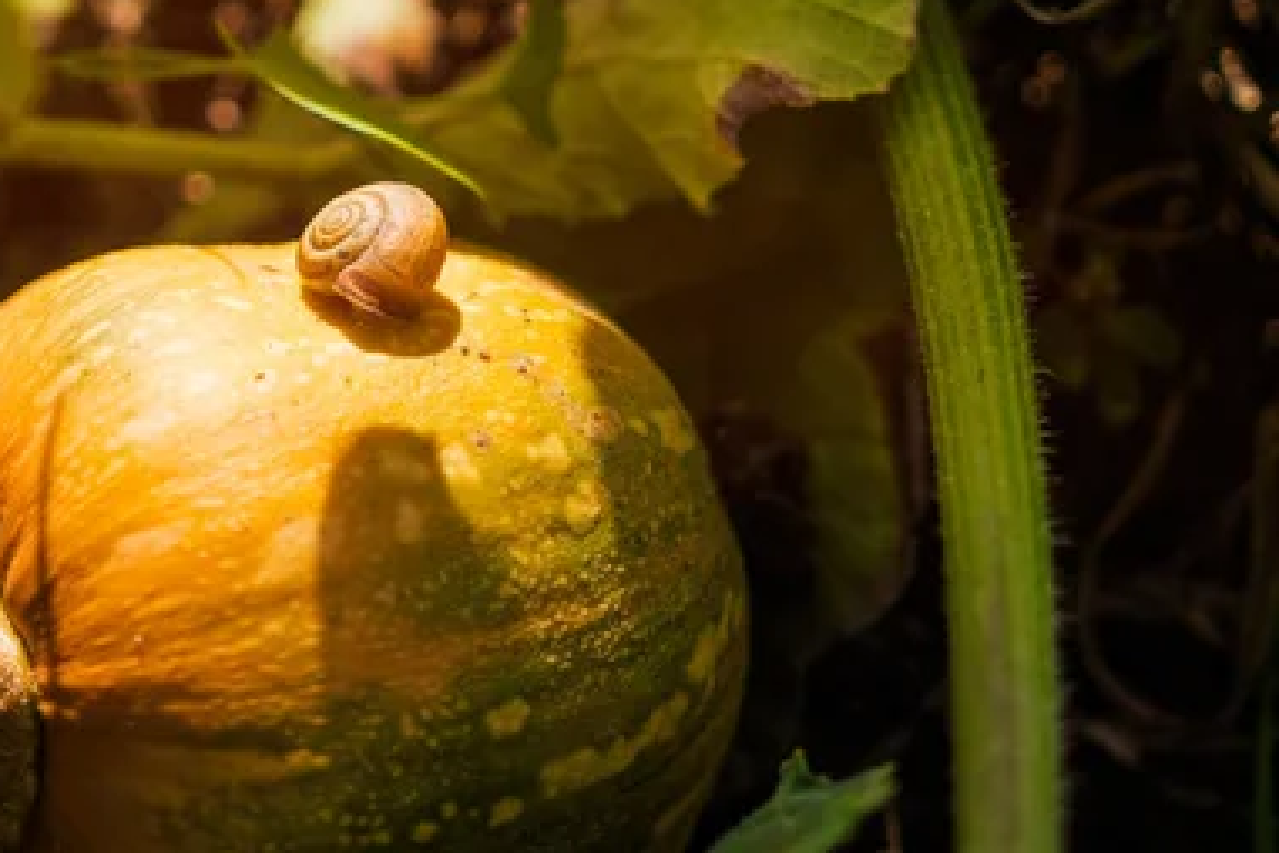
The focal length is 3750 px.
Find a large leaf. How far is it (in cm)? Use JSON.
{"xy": [703, 55], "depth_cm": 60.5}
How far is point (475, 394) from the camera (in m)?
0.562
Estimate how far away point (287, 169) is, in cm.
65.6
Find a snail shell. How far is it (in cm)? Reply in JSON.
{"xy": [377, 250], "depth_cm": 56.3}
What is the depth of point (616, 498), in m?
0.565
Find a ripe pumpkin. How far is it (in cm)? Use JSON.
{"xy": [344, 599], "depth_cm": 54.7}
